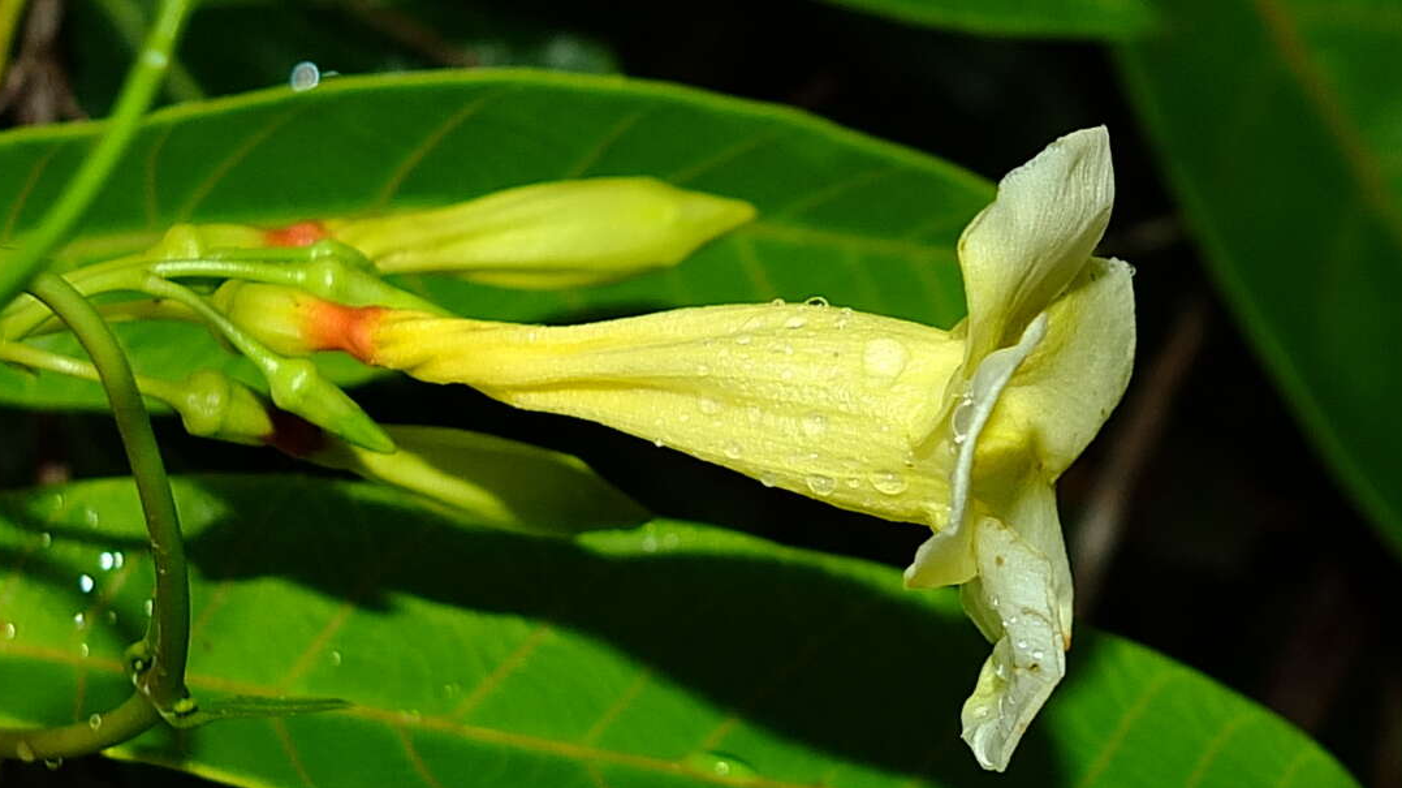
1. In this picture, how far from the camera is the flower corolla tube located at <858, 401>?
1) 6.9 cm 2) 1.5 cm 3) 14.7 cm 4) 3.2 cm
3
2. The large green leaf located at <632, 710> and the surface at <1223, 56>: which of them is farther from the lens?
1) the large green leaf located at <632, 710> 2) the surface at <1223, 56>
2
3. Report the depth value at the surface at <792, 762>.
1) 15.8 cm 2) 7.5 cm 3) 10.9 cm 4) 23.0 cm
1
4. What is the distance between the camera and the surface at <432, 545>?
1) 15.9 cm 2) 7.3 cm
1
